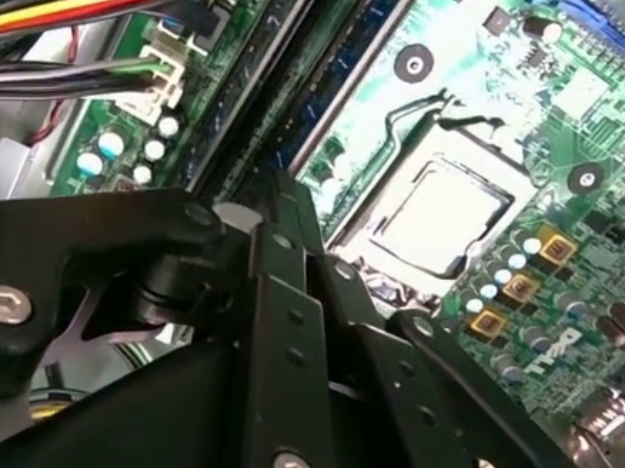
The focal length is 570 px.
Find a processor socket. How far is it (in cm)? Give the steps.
Location: (434, 213)
Endpoints: (388, 275), (488, 146)
Size in the image = √((488 - 388)² + (275 - 146)²) = 163 px
True size ≈ 5.4 cm
Depth = focal length · true size / size in the image = 570 · 5.4 / 163 = 18.9 cm
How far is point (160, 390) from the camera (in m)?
0.078
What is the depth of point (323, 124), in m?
0.168
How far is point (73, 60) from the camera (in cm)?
15.9
